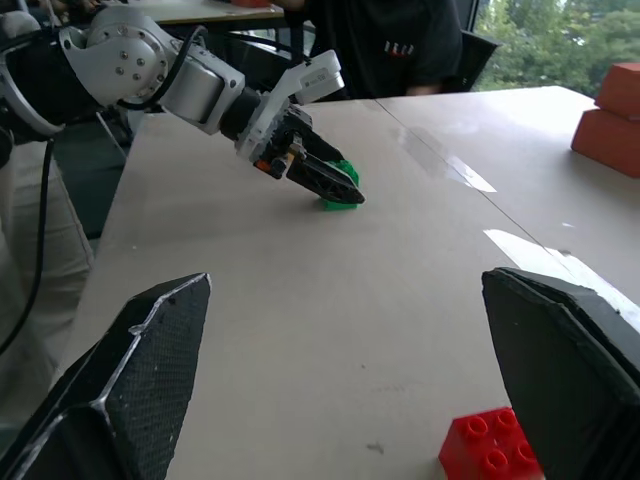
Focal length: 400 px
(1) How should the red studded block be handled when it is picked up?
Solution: It should be grasped firmly but gently by two opposite sides.
(2) How much deeper does pixel <49, 103> sit in the image than pixel <614, 462>?
Solution: 240 mm
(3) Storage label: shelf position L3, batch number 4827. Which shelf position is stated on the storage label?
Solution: The stated shelf position is L3.
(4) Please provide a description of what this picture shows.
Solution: The picture shows a tabletop viewed between two dark gripper fingers, with a robotic arm reaching toward a green object, a red studded block in the foreground, and a person seated in the background.
(5) Which is farther from the spot the photo was taken from, the red cube @ <490, 449> or pixel <270, 205>?
Solution: Pixel <270, 205>
